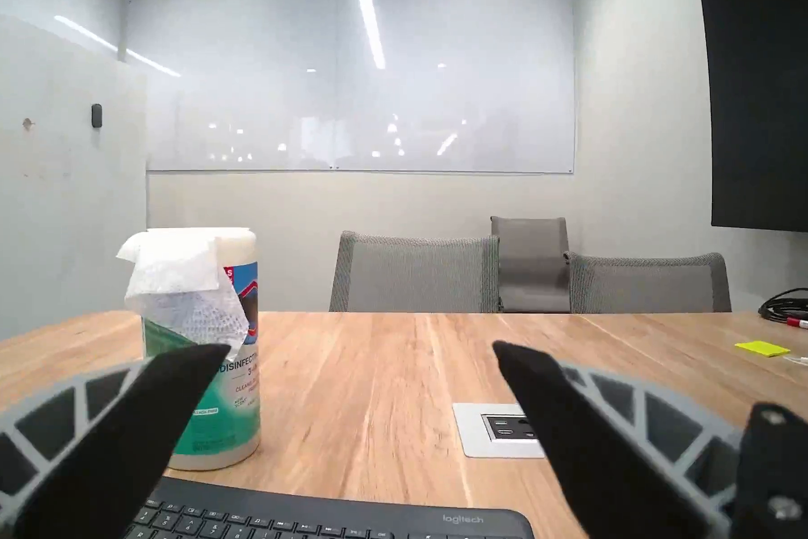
With the gripper opened to 6 cm, will the wipe located at (181, 289) fit between the fingers? Answer in JSON. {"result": false}
Estimate the physical length of the wipe located at (181, 289) from the picture. In centimeters, please. Answer in JSON. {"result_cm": 11.8}
